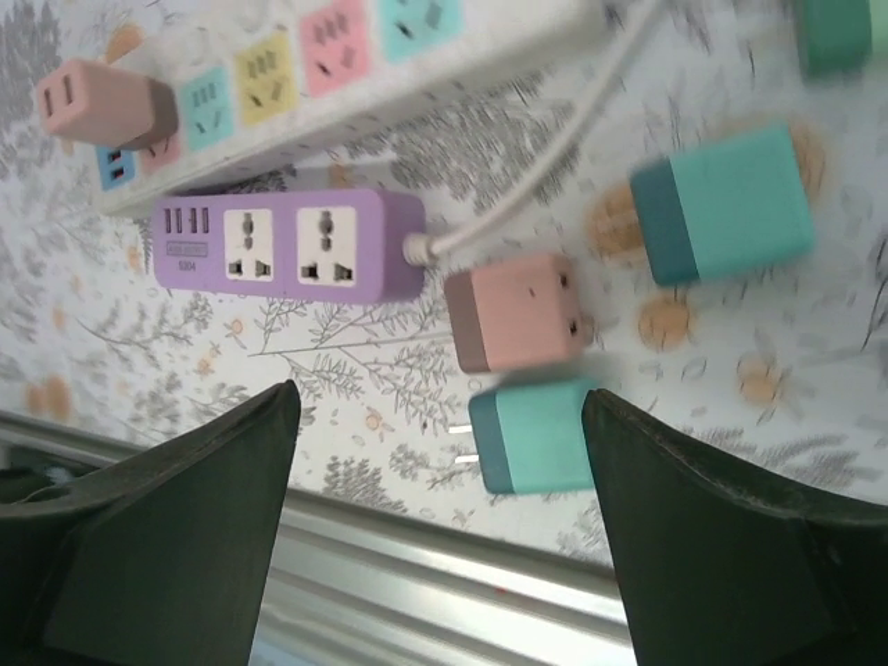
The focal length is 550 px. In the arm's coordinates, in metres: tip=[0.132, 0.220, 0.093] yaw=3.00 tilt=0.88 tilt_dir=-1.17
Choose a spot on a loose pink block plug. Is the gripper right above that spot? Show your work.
Loose pink block plug: pixel (514, 312)
Where the gripper would land: (531, 363)
Offset right in the picture ≈ -0.007 m
Offset up in the picture ≈ 0.018 m
Picture right, in the arm's axes = (cos(yaw), sin(yaw)) = (cos(3.00), sin(3.00)) = (-0.990, 0.141)
Picture up, in the arm's axes = (-sin(yaw), cos(yaw)) = (-0.141, -0.990)
Move = offset right * picture right + offset up * picture up = -0.007 * (-0.990, 0.141) + 0.018 * (-0.141, -0.990) = (0.004, -0.019) m
New position = tip + move = (0.132, 0.220) + (0.004, -0.019) = (0.136, 0.201) m
Length of the move = sqrt(0.004^2 + (-0.019)^2) = 0.019 m
Lined up (within 0.02 m)? 0.019 < 0.02, so yes
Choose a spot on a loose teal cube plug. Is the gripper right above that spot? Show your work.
Loose teal cube plug: pixel (534, 437)
Where the gripper would land: (531, 363)
Offset right in the picture ≈ 0.003 m
Offset up in the picture ≈ -0.027 m
Picture right, in the arm's axes = (cos(yaw), sin(yaw)) = (cos(3.00), sin(3.00)) = (-0.990, 0.141)
Picture up, in the arm's axes = (-sin(yaw), cos(yaw)) = (-0.141, -0.990)
Move = offset right * picture right + offset up * picture up = 0.003 * (-0.990, 0.141) + (-0.027) * (-0.141, -0.990) = (0.001, 0.027) m
New position = tip + move = (0.132, 0.220) + (0.001, 0.027) = (0.133, 0.247) m
Length of the move = sqrt(0.001^2 + 0.027^2) = 0.027 m
Lined up (within 0.02 m)? 0.027 >= 0.02, so no
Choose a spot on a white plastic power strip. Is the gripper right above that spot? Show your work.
White plastic power strip: pixel (347, 56)
Where the gripper would land: (531, 363)
Offset right in the picture ≈ -0.082 m
Offset up in the picture ≈ 0.120 m
Picture right, in the arm's axes = (cos(yaw), sin(yaw)) = (cos(3.00), sin(3.00)) = (-0.990, 0.141)
Picture up, in the arm's axes = (-sin(yaw), cos(yaw)) = (-0.141, -0.990)
Move = offset right * picture right + offset up * picture up = -0.082 * (-0.990, 0.141) + 0.120 * (-0.141, -0.990) = (0.064, -0.130) m
New position = tip + move = (0.132, 0.220) + (0.064, -0.130) = (0.196, 0.090) m
Length of the move = sqrt(0.064^2 + (-0.130)^2) = 0.145 m
Lined up (within 0.02 m)? 0.145 >= 0.02, so no
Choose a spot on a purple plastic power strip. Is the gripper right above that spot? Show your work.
Purple plastic power strip: pixel (292, 247)
Where the gripper would land: (531, 363)
Offset right in the picture ≈ -0.115 m
Offset up in the picture ≈ 0.042 m
Picture right, in the arm's axes = (cos(yaw), sin(yaw)) = (cos(3.00), sin(3.00)) = (-0.990, 0.141)
Picture up, in the arm's axes = (-sin(yaw), cos(yaw)) = (-0.141, -0.990)
Move = offset right * picture right + offset up * picture up = -0.115 * (-0.990, 0.141) + 0.042 * (-0.141, -0.990) = (0.108, -0.058) m
New position = tip + move = (0.132, 0.220) + (0.108, -0.058) = (0.240, 0.162) m
Length of the move = sqrt(0.108^2 + (-0.058)^2) = 0.123 m
Lined up (within 0.02 m)? 0.123 >= 0.02, so no
